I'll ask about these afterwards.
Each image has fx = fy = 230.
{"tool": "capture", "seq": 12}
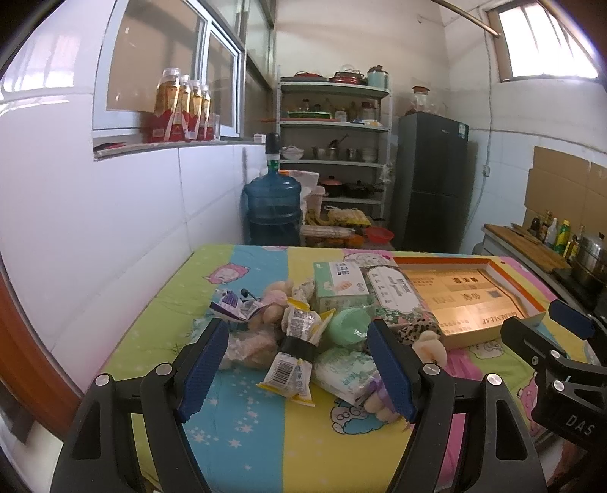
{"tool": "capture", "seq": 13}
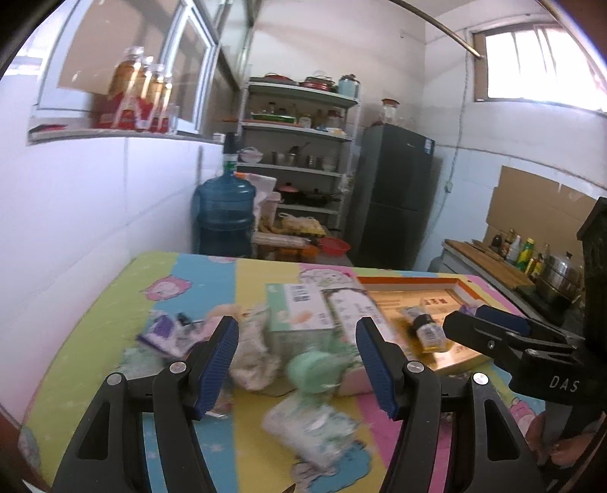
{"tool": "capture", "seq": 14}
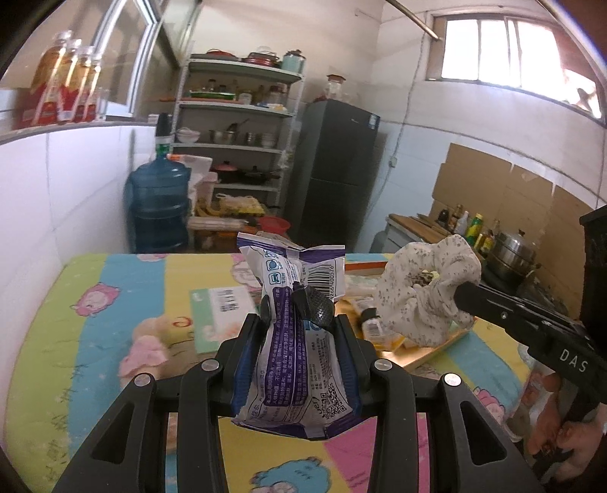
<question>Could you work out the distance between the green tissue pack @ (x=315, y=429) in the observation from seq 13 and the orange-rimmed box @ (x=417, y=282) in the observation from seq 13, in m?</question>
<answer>0.388</answer>
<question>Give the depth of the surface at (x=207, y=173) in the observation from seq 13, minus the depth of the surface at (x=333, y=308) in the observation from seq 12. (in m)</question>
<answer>0.774</answer>
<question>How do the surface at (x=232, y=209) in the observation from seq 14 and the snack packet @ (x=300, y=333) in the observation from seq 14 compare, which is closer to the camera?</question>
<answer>snack packet @ (x=300, y=333) in the observation from seq 14</answer>
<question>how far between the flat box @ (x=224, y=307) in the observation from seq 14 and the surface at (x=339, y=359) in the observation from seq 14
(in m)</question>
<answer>0.162</answer>
